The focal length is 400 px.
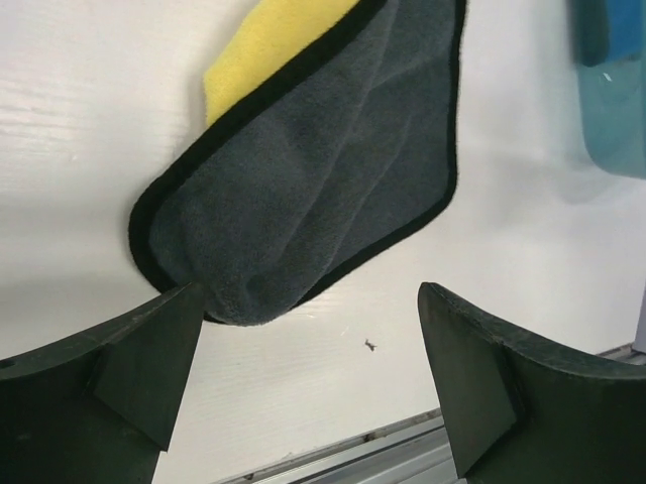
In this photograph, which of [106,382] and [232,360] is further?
[232,360]

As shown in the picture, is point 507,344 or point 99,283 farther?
point 99,283

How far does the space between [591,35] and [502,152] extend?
15.1cm

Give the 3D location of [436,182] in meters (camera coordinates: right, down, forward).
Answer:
(0.083, -0.049, 0.294)

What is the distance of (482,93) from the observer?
31.1 centimetres

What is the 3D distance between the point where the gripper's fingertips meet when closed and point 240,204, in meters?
0.076

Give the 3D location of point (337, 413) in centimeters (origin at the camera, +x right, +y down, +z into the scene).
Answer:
(0.8, 11.8, 27.9)

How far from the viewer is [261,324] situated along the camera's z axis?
0.745 ft

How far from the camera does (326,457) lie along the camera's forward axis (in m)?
0.280

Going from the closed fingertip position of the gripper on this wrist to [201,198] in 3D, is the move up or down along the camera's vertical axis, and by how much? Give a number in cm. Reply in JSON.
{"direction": "up", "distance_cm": 4.1}

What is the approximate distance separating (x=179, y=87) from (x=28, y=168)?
0.074 metres

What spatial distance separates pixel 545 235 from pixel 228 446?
1.150ft

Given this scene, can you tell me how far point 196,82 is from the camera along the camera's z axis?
0.193 m

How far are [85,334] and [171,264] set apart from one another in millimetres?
104

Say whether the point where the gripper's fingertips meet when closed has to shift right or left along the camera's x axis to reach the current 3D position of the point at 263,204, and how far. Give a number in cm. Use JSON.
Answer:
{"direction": "left", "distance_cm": 2.7}

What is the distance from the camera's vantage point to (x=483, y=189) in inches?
13.01

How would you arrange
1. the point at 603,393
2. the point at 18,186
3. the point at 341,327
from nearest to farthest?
1. the point at 603,393
2. the point at 18,186
3. the point at 341,327

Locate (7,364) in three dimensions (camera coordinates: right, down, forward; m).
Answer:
(-0.062, 0.023, 0.076)

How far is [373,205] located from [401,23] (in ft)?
0.357

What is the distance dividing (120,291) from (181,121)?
3.45 inches

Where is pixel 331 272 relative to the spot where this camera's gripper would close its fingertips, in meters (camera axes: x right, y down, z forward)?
(0.010, 0.000, 0.104)

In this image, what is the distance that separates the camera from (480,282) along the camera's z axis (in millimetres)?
349

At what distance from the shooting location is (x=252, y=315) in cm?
21.7

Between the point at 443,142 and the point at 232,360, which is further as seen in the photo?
the point at 443,142

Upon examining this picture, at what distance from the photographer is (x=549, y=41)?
35.1 centimetres

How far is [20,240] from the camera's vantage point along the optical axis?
164 mm

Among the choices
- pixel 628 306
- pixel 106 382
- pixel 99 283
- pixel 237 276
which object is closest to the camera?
pixel 106 382
